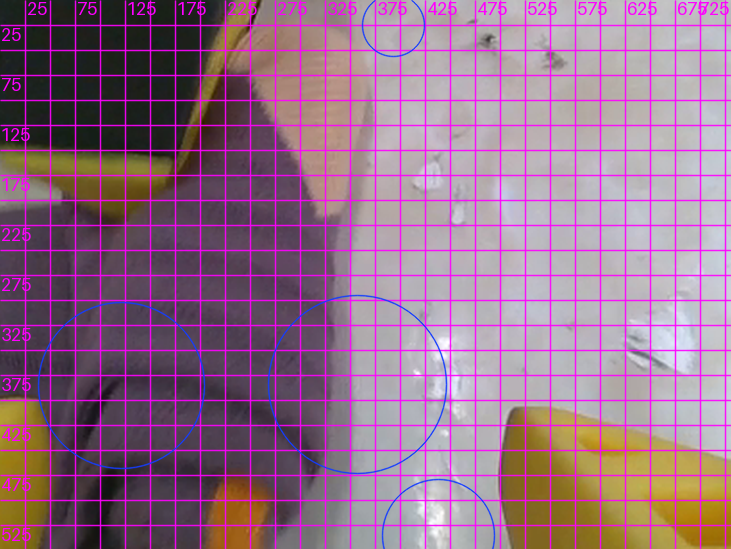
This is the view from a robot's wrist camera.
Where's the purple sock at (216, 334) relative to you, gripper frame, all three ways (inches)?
left: 0.4, up: 0.0 and forward: 0.8
